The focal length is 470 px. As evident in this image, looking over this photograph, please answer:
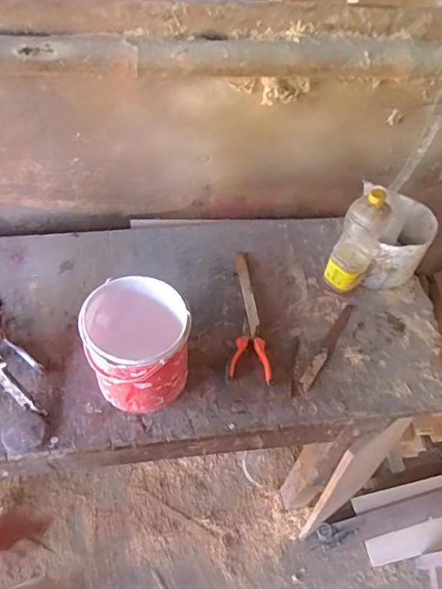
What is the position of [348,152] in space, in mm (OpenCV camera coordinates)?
(311, -343, 1200)

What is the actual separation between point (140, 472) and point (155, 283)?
97.6cm

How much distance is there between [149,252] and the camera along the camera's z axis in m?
1.161

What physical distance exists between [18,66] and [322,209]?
81.0 centimetres

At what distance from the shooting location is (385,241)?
1020mm

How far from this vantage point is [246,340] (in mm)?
988

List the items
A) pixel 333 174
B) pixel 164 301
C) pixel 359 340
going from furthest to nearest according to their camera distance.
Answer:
pixel 333 174 → pixel 359 340 → pixel 164 301

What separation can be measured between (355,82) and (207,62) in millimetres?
324

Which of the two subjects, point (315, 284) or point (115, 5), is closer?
point (115, 5)

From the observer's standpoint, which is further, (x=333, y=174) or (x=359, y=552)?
(x=359, y=552)

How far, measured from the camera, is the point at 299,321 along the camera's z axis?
1.047 m

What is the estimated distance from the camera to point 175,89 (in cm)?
96.1

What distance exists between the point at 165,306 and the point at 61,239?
44.0 cm

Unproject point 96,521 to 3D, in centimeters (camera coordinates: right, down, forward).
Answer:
(-40.5, 74.4, 147.2)

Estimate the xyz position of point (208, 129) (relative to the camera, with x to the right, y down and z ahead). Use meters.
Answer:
(-0.028, -0.357, 1.074)

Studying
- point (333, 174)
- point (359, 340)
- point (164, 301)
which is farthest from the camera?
point (333, 174)

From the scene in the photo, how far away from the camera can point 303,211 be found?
134.7cm

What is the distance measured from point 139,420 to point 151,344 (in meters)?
0.147

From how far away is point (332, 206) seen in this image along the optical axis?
133.7 cm

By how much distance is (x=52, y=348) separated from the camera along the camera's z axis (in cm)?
102.0

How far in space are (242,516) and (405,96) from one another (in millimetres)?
1272

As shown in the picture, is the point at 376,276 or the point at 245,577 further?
the point at 245,577

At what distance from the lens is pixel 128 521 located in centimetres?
148.1
